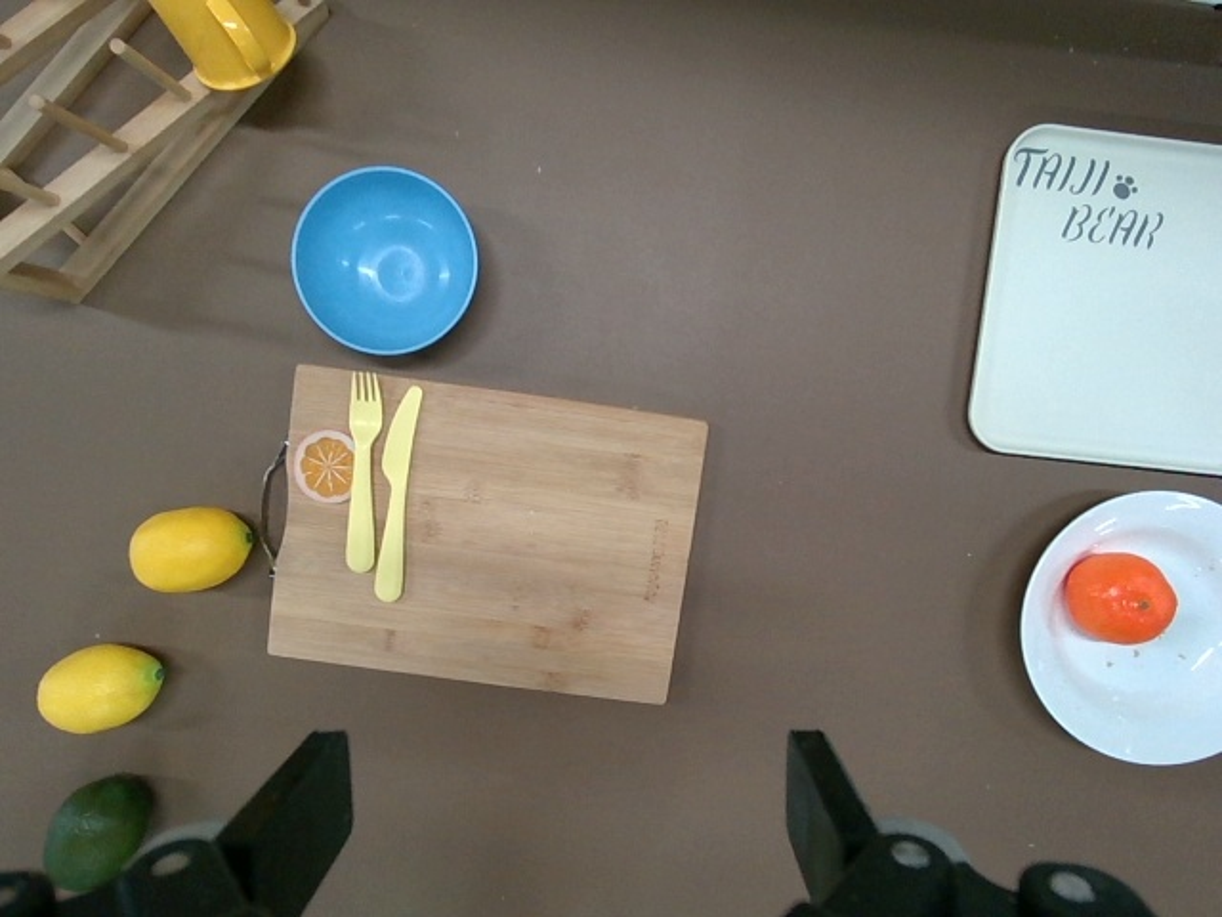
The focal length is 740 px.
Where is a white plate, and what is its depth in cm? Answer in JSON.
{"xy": [1142, 702], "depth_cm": 64.1}
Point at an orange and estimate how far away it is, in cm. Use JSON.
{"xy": [1121, 600], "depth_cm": 59.0}
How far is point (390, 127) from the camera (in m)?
0.58
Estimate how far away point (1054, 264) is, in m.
0.60
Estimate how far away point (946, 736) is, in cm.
64.0
